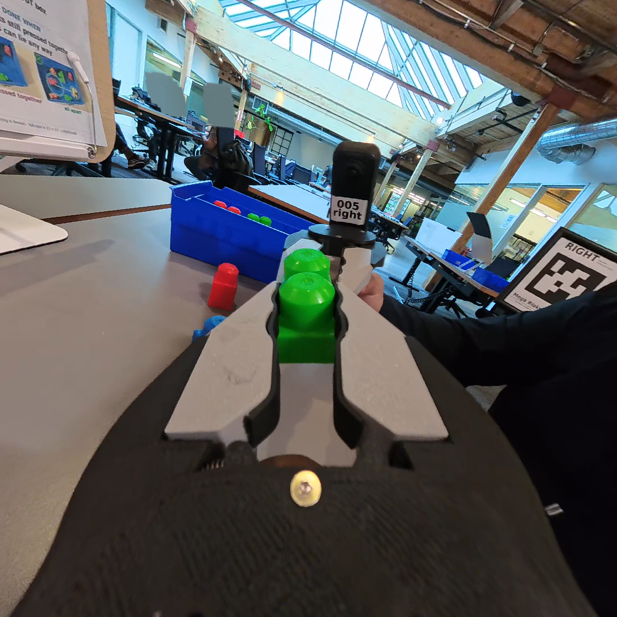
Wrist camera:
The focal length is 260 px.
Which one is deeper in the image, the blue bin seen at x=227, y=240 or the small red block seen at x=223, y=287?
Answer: the blue bin
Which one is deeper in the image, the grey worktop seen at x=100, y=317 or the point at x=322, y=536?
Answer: the grey worktop seen at x=100, y=317
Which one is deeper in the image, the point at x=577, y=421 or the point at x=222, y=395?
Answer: the point at x=577, y=421
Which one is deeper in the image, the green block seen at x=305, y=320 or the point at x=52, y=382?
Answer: the point at x=52, y=382
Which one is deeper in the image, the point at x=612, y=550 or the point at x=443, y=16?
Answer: the point at x=443, y=16
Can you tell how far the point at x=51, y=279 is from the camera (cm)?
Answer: roughly 27.9 cm
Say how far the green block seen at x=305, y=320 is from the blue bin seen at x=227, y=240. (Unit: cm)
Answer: roughly 35.9 cm
